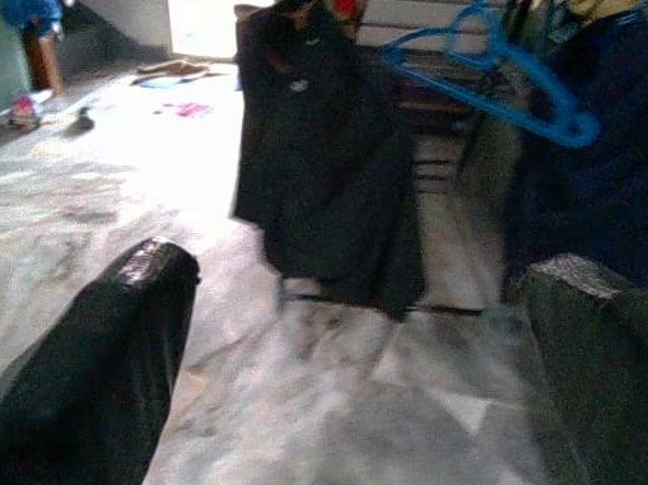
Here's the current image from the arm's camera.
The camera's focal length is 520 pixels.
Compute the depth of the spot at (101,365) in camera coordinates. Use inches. 2.5 inches.
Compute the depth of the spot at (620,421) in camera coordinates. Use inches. 2.9 inches.
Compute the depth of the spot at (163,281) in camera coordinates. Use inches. 3.2 inches.
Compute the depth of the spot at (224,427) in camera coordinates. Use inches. 38.4 inches.
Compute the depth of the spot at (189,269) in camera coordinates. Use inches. 3.7 inches.
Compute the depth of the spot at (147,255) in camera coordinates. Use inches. 3.3 inches.
